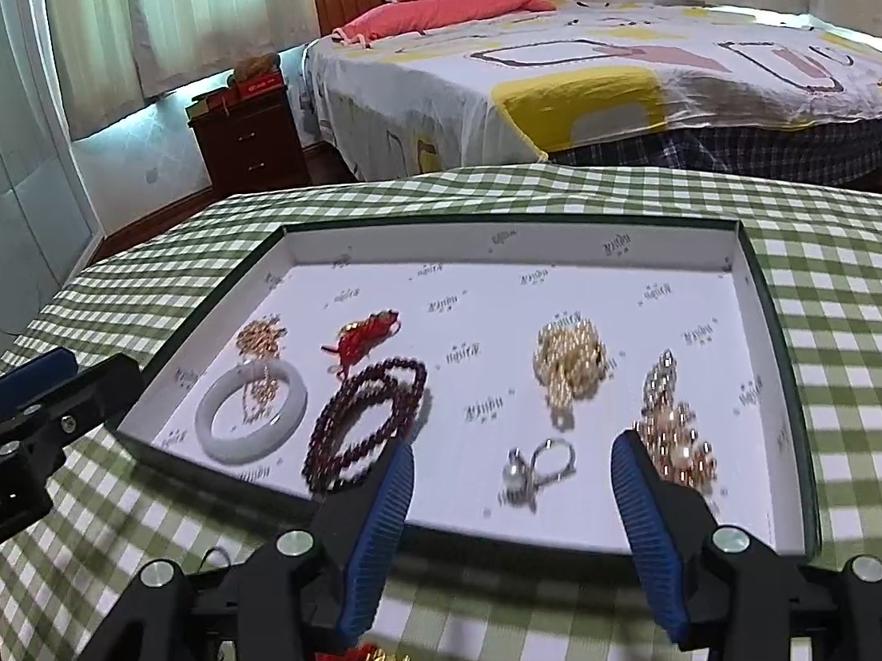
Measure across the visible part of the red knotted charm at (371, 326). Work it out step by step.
Actual span ≈ 4.0 cm
Opposite edges: (339, 357), (390, 310)
Span in pixels = √((390 − 339)² + (357 − 310)²) = 69 px
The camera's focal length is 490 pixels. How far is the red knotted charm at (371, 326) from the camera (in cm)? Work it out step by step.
Distance = focal length × actual span / span in pixels = 490 × 4.0 / 69 = 28.4 cm
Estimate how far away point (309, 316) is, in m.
0.31
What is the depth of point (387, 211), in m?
0.42
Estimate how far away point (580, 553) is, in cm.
13.3
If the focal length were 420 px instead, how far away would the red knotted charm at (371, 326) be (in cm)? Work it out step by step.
Distance = focal length × actual span / span in pixels = 420 × 4.0 / 69 = 24.3 cm
